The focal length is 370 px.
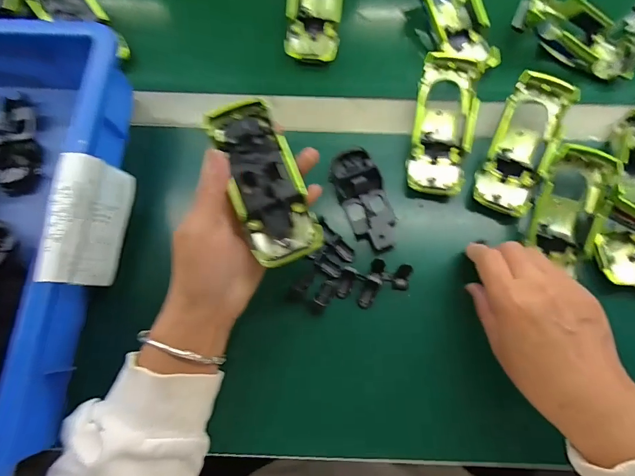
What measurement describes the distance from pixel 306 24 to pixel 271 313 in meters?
0.321

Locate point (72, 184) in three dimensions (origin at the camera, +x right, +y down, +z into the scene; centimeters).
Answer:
(-18.9, -4.2, 29.6)

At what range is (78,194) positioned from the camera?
297mm

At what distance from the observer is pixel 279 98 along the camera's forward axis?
0.397 meters

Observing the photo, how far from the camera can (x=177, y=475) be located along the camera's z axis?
28.3 cm

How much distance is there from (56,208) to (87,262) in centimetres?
4.7

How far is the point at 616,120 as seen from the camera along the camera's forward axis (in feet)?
1.191

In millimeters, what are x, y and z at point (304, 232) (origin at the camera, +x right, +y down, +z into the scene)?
(-9, -5, 298)

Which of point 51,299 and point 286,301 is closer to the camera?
point 51,299

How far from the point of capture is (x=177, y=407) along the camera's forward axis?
27.9 centimetres

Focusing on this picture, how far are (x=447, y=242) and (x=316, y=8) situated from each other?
30.0 cm

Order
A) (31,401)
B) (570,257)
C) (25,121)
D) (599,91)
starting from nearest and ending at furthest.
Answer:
(31,401)
(570,257)
(25,121)
(599,91)

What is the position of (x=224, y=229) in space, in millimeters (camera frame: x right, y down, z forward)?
(-67, -7, 275)

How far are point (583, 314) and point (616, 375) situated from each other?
0.041 metres

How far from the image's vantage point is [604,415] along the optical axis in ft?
0.708

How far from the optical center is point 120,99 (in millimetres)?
361

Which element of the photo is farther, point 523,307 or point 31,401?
point 31,401

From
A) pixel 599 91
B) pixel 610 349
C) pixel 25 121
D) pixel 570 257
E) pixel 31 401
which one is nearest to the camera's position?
pixel 610 349

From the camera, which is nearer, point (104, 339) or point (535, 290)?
point (535, 290)

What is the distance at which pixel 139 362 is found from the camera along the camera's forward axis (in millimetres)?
271

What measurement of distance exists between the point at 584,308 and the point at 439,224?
141 millimetres

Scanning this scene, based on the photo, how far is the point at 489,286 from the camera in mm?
270

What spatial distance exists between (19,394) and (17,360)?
23 millimetres
